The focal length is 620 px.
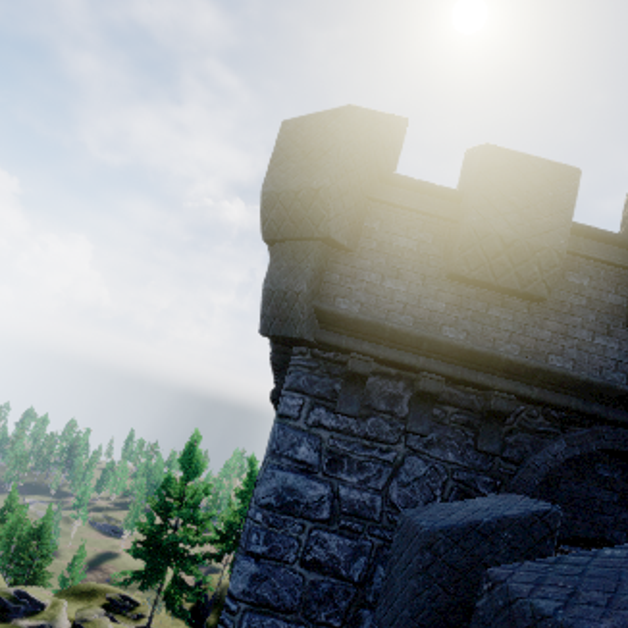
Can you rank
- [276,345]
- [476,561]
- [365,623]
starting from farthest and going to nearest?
[276,345] > [365,623] > [476,561]

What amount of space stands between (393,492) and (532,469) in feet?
6.38

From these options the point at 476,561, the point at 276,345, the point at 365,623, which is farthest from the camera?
the point at 276,345

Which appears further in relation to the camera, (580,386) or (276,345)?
(276,345)

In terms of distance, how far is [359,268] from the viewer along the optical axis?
27.6 feet

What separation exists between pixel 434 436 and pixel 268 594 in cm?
306

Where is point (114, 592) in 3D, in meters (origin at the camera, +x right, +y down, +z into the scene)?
(-13.78, 19.33, 41.99)

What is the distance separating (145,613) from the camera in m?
38.9

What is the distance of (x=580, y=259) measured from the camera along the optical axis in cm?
858

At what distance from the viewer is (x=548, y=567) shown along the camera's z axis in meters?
3.87

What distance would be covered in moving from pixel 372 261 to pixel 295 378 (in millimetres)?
1958

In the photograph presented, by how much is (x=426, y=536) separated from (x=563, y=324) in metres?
4.06

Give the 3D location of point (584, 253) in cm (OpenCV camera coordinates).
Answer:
(373, -82, 851)

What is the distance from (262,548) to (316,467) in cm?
128

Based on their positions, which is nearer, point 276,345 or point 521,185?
point 521,185

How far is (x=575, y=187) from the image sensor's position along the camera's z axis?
821 centimetres

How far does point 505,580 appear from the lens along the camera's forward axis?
3.74m

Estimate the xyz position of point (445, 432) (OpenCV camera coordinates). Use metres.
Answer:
(1.84, 1.67, 8.52)

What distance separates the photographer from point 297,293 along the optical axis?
8.23 metres

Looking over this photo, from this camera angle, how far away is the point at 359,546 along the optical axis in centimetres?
818

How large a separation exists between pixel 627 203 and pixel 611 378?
9.47 feet

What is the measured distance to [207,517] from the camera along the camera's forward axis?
33.6 metres
